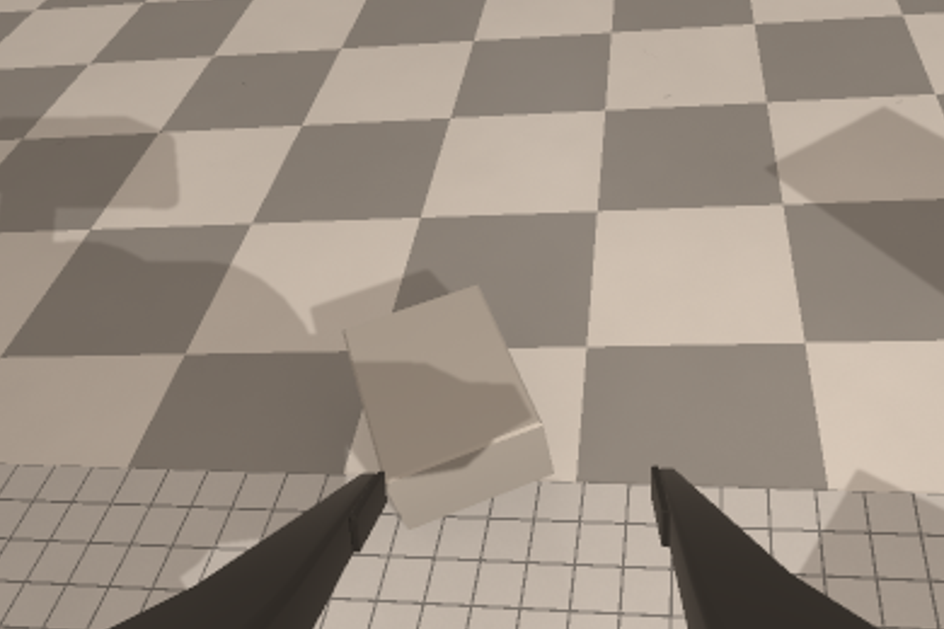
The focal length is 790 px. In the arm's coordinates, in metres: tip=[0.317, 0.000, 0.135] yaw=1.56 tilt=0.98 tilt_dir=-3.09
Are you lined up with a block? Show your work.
Block: pixel (446, 407)
Going straight down, the gripper lands at: (558, 615)
Gap right in the image ≈ -0.022 m
Gap up in the image ≈ 0.040 m
Image right, in the arm's axes = (cos(yaw), sin(yaw)) = (cos(1.56), sin(1.56)) = (0.011, 1.000)
Image up, in the arm's axes = (-sin(yaw), cos(yaw)) = (-1.000, 0.011)
Move = gap right × image right + gap up × image up = -0.022 × (0.011, 1.000) + 0.040 × (-1.000, 0.011) = (-0.040, -0.022) m
New position = tip + move = (0.317, 0.000) + (-0.040, -0.022) = (0.277, -0.022) m
Length of the move = √((-0.040)² + (-0.022)²) = 0.046 m
Lined up (within 0.02 m)? 0.046 ≥ 0.02, so no
